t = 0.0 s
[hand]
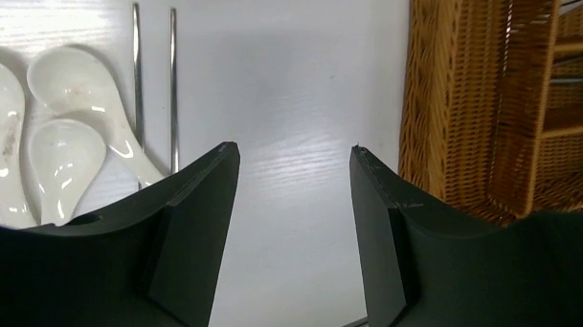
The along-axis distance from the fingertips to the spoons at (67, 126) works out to 5.4 cm.
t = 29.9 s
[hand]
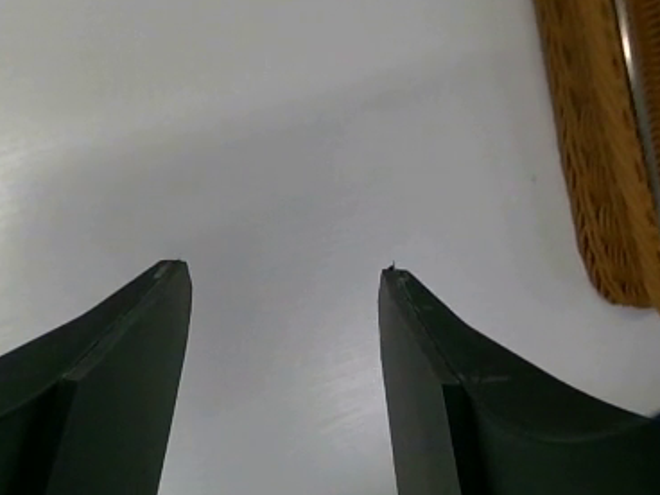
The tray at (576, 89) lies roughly 30.8 cm from the fingertips.
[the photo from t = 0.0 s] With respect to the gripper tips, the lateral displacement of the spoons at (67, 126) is 14.1 cm to the left.
